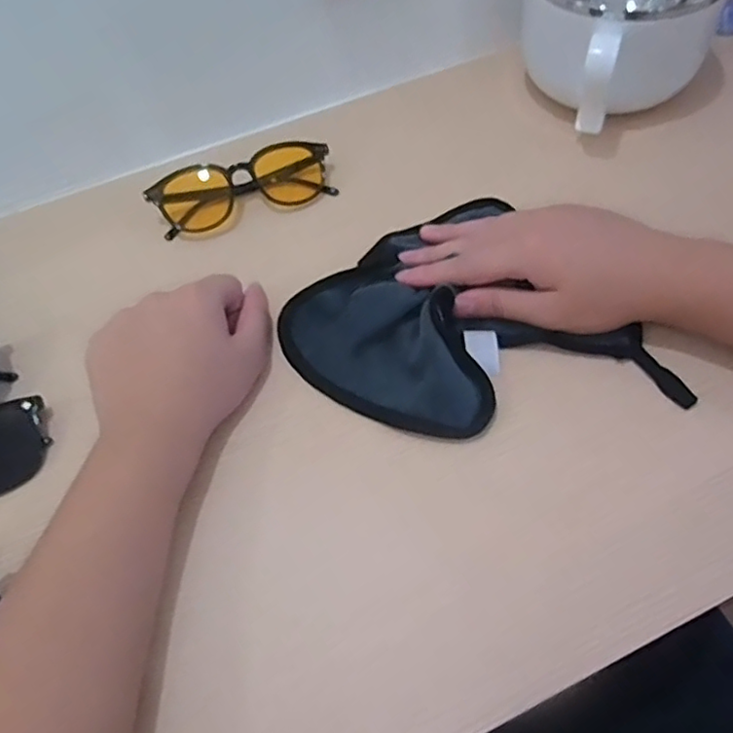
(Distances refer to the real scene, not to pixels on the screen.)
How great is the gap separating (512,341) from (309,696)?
237mm

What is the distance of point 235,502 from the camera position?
1.157 ft

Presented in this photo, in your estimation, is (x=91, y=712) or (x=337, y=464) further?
(x=337, y=464)

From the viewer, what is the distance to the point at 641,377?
364 millimetres

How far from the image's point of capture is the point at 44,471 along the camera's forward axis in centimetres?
38.2

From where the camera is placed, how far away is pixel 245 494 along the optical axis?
354mm

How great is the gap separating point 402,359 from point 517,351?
0.246 feet

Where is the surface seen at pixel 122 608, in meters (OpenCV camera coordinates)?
(-0.118, 0.118, 0.298)

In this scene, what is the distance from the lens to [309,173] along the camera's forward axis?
490mm

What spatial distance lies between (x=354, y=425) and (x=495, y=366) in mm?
97

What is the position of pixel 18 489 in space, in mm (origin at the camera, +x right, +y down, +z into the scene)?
(-210, 74, 378)

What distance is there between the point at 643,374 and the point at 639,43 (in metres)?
0.246

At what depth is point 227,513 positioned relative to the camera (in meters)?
0.349

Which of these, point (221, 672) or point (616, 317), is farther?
point (616, 317)

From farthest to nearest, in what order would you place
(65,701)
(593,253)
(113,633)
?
(593,253), (113,633), (65,701)

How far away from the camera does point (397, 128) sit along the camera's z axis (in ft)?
2.026

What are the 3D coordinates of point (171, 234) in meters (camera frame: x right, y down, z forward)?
(-0.151, -0.104, 0.484)

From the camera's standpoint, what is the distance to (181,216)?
19.09 inches

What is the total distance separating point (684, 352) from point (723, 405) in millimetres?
40

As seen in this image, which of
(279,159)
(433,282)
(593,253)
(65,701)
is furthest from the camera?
(279,159)

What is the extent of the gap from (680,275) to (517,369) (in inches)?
4.36

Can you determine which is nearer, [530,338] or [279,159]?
[530,338]

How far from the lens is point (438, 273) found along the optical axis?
1.295ft
